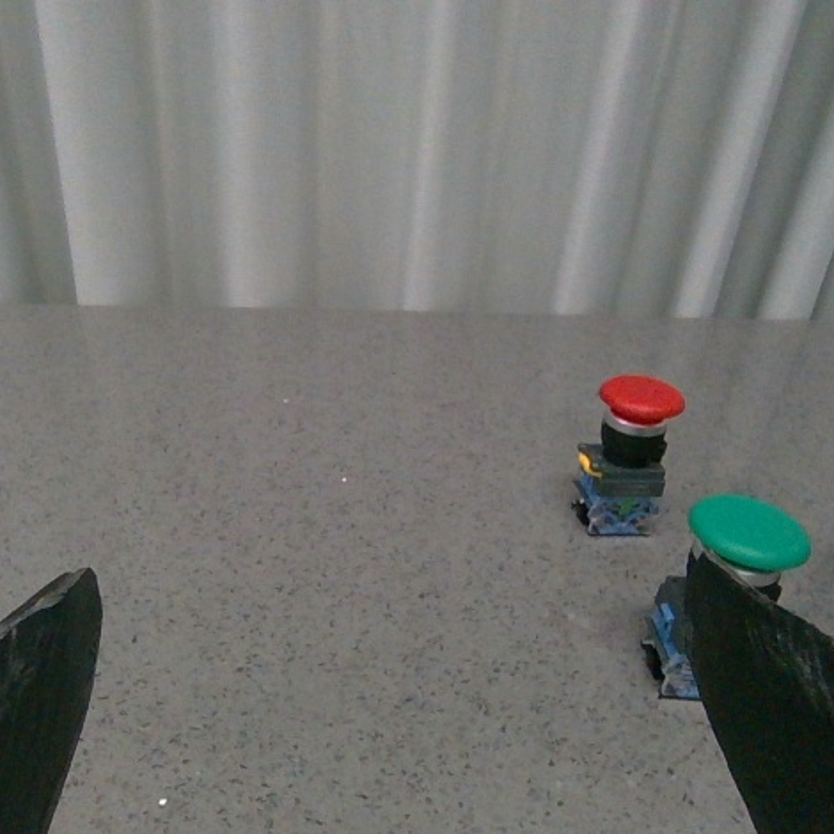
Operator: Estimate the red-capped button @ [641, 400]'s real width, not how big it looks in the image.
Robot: It's about 3.7 cm across.
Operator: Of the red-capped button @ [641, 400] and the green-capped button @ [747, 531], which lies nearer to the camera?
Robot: The green-capped button is closer to the camera.
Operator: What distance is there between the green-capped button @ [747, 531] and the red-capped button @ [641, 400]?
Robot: Around 9.8 cm.
